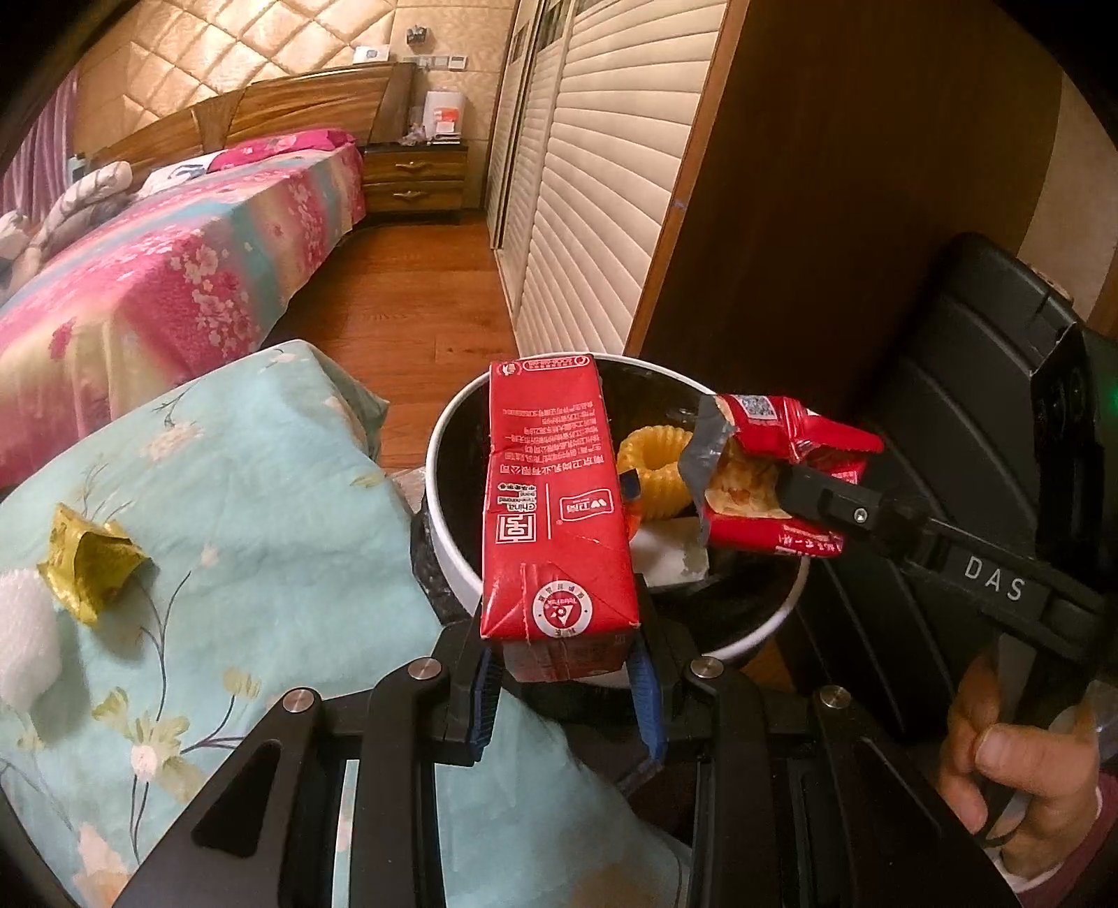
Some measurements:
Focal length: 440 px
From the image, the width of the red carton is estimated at 0.030 metres.
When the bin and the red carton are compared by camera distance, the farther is the bin.
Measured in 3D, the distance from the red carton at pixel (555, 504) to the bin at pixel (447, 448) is 0.116 metres.
